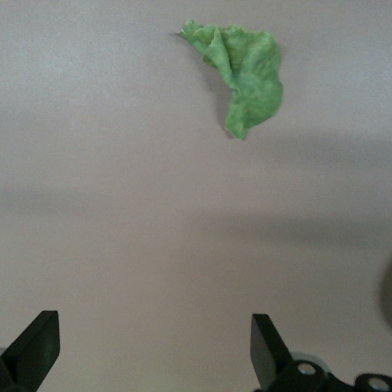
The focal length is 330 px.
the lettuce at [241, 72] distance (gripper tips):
10 in
